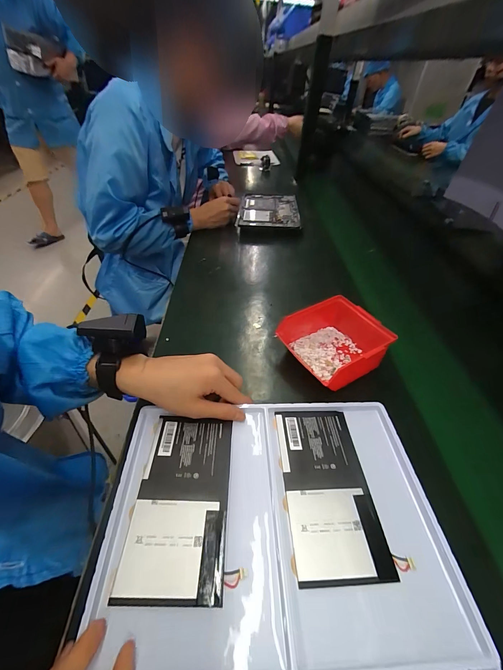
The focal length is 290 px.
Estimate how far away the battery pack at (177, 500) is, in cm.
29.8
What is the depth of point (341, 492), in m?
0.313
